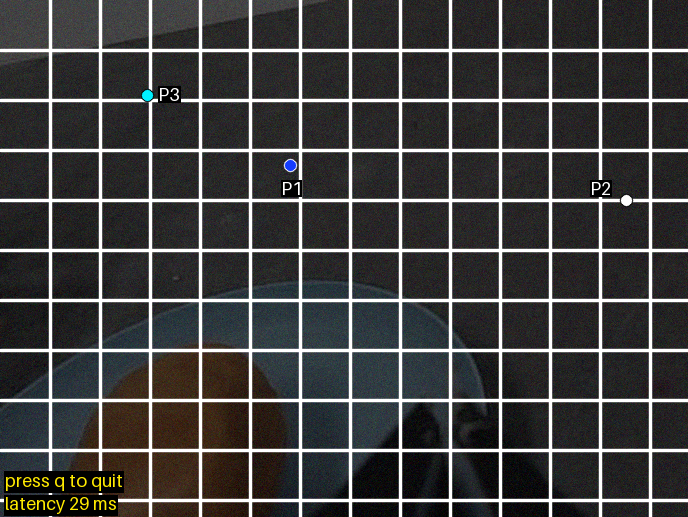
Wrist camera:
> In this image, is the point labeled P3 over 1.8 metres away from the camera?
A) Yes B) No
B
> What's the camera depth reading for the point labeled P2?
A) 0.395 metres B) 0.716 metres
A
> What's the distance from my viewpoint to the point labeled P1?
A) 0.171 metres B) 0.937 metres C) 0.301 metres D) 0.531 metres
D
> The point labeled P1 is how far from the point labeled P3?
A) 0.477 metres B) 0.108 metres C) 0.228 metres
C
